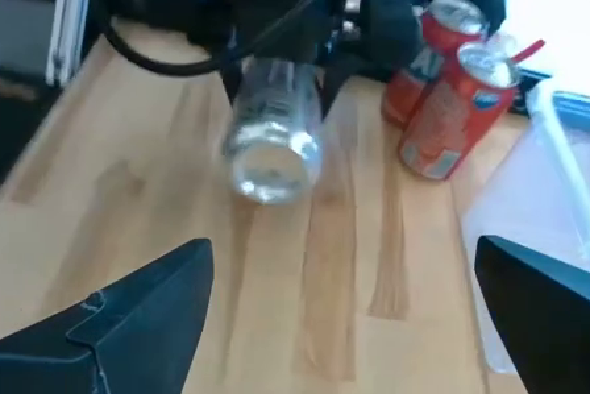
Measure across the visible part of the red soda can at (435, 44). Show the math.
Physical size ≈ 12.6 cm
Edge pixels: (382, 105), (472, 4)
Size in the image = sqrt((472 - 382)^2 + (105 - 4)^2) = 135 px
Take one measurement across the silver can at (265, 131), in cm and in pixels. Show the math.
Physical size ≈ 5.6 cm
Edge pixels: (228, 131), (318, 131)
Size in the image = 318 - 228 = 90 px
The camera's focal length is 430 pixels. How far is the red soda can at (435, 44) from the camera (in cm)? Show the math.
Depth = focal length * physical size / size in the image = 430 * 12.6 / 135 = 40.1 cm
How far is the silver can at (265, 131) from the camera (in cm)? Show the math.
Depth = focal length * physical size / size in the image = 430 * 5.6 / 90 = 26.8 cm
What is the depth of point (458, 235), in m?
0.388
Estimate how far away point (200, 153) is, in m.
0.376
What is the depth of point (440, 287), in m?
0.351
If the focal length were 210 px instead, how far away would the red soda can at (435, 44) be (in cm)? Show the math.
Depth = focal length * physical size / size in the image = 210 * 12.6 / 135 = 19.6 cm
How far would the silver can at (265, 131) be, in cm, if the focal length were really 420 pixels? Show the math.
Depth = focal length * physical size / size in the image = 420 * 5.6 / 90 = 26.1 cm
